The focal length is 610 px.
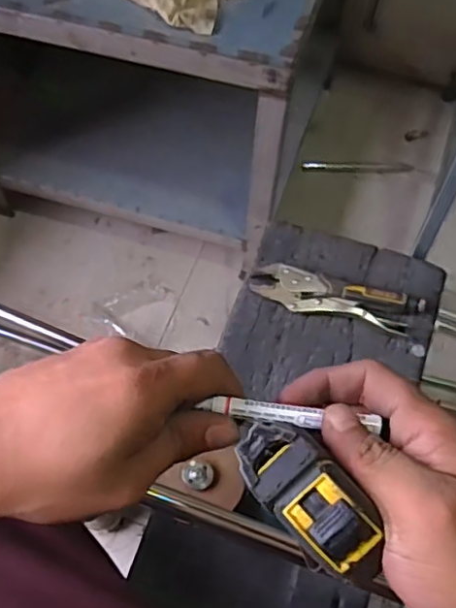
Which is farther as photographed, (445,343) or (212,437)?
(445,343)

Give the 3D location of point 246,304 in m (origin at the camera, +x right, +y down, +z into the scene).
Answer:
(0.024, 0.001, 0.817)

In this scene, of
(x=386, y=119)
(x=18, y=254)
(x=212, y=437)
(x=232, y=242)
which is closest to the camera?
(x=212, y=437)

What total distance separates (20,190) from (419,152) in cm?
89.1

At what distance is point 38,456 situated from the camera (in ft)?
0.86

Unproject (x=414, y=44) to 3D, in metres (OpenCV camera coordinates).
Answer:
(0.405, -0.566, 1.417)

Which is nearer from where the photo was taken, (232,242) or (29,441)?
(29,441)

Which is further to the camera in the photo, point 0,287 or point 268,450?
point 0,287

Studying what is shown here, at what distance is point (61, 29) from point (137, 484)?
29.34 inches

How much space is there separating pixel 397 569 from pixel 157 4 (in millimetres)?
767

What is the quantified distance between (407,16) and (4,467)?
1397 mm

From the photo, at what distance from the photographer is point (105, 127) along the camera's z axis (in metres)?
1.19

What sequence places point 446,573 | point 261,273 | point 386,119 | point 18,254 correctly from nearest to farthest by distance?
point 446,573 → point 261,273 → point 18,254 → point 386,119

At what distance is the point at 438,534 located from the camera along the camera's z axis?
25.3 cm

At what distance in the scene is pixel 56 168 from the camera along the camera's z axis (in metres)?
1.21

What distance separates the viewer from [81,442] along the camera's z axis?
0.868ft

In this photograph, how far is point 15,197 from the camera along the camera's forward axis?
130.7 centimetres

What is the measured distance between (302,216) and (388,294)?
22.10 inches

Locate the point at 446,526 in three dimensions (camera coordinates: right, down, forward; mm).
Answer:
(90, 92, 253)

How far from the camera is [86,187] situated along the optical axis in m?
1.20

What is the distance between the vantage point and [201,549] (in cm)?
64.2

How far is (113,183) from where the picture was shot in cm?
120.0

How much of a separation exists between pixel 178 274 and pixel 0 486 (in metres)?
1.02
